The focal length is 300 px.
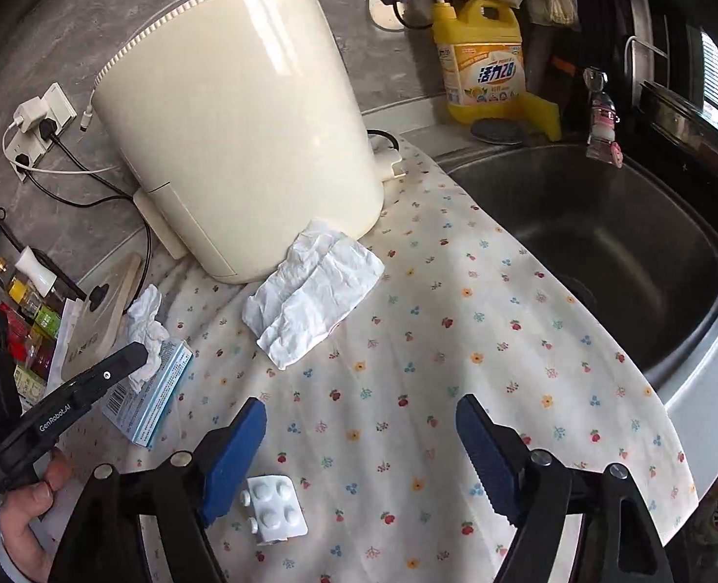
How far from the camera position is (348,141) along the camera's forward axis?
0.22 metres

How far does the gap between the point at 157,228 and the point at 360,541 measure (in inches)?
14.62

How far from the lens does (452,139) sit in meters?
0.38

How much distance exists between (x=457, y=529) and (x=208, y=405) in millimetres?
206

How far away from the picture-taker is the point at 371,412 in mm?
177

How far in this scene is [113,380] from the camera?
0.491 ft

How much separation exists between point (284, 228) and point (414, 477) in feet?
0.66

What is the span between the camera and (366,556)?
118 mm

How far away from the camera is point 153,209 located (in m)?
0.28

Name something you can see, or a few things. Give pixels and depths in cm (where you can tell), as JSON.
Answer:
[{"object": "steel sink", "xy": [604, 238], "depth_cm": 35.6}, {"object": "cloth", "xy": [458, 374], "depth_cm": 16.2}, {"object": "small white toy brick", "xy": [275, 509], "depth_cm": 13.3}, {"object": "yellow detergent bottle", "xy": [482, 67]}, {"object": "box", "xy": [153, 399], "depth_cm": 20.2}]

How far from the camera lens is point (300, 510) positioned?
0.14m

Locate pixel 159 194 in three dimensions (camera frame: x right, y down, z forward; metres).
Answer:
(-0.161, -0.083, 0.196)

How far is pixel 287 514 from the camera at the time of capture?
13.4cm

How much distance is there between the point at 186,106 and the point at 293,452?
24.0 cm

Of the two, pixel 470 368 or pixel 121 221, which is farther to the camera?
pixel 121 221

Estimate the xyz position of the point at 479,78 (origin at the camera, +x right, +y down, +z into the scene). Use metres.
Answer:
(0.173, -0.317, 0.332)

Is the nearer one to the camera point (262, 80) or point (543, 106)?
point (262, 80)

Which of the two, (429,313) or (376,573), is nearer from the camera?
(376,573)
